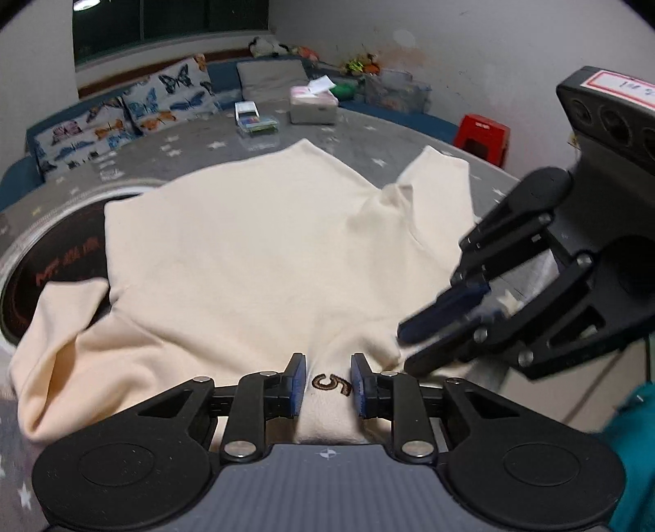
Query: Can you tell how far the grey star-printed table seen at (212,138) is from the camera? (Unit: centimeters)
(Use "not visible" if it's out of view.)
Result: 44.8 cm.
Query: Give a pixel on the cream sweatshirt, and its distance along the optical axis in centimeters. (Use "not visible" if it's out of view.)
Result: (254,253), 23.7 cm
Query: What's the distance to pixel (176,227) from the camera position? (Unit: centimeters)
Result: 26.1 cm.
